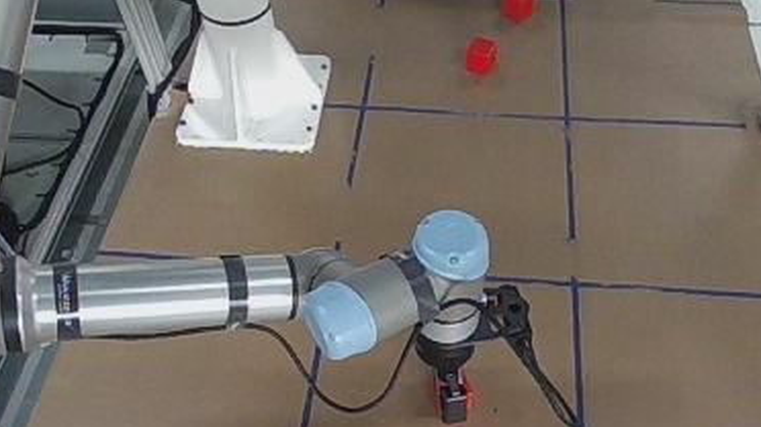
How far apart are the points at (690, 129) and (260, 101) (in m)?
0.820
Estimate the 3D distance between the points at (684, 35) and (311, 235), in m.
0.932
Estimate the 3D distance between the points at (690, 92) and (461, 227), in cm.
95.9
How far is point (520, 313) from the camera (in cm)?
89.0
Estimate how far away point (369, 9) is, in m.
1.659
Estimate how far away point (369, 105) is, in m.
1.490
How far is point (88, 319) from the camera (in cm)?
74.1
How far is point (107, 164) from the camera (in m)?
2.557
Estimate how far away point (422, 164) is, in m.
1.397
